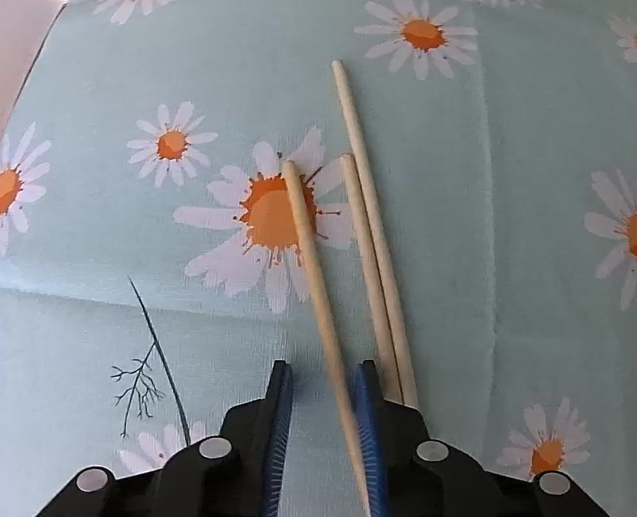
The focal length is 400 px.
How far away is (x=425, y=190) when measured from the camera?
14.1 centimetres

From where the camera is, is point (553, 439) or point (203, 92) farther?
point (203, 92)

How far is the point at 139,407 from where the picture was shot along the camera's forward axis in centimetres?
12.6

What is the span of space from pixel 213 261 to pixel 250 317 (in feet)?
0.078

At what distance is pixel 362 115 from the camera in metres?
0.147

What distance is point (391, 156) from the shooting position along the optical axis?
144 mm

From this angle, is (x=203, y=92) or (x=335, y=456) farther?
(x=203, y=92)

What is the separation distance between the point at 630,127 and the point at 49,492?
31.2 cm

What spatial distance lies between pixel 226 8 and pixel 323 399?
175 mm

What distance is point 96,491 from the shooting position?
6.0 cm

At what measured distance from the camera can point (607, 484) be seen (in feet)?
0.377

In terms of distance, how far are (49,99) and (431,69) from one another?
179 mm

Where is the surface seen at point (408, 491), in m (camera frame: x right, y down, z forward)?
(0.018, 0.046, 0.069)

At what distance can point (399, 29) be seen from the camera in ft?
0.515

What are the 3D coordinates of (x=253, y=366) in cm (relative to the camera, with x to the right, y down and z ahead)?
(-2.2, 3.6, 12.9)

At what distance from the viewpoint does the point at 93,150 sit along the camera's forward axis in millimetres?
148

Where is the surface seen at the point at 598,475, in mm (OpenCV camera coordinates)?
(113, 87, 116)

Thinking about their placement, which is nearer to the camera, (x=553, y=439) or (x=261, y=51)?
(x=553, y=439)

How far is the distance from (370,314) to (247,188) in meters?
0.062

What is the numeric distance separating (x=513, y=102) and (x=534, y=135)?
0.057 feet

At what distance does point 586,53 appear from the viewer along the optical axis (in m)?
0.156
